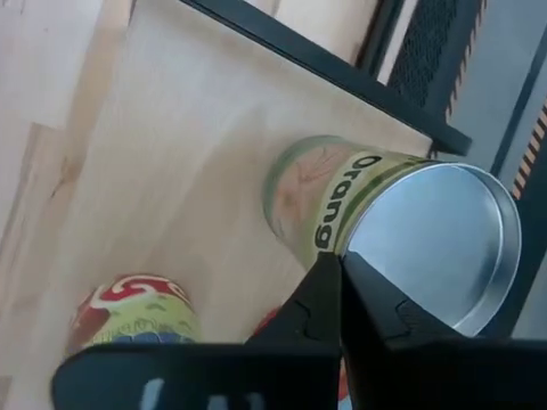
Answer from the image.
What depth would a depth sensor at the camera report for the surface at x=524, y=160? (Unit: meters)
2.018 m

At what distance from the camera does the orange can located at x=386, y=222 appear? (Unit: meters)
0.115 m

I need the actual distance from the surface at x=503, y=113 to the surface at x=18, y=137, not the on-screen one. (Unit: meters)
2.176 m

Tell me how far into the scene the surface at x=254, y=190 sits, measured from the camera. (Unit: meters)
0.216 m

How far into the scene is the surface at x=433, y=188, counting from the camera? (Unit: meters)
0.116 m

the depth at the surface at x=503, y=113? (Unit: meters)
1.883 m

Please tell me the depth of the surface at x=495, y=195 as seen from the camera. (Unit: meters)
0.123 m

